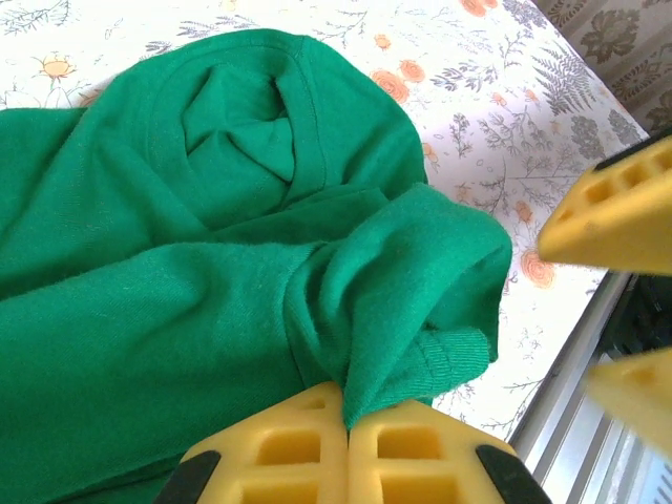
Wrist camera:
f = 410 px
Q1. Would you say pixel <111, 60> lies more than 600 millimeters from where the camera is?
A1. No

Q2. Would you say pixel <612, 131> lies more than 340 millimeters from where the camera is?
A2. Yes

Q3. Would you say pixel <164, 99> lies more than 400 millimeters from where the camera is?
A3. No

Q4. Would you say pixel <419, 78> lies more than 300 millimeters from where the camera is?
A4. Yes

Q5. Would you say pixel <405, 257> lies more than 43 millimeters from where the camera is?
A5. Yes

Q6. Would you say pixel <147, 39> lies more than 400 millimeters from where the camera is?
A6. No

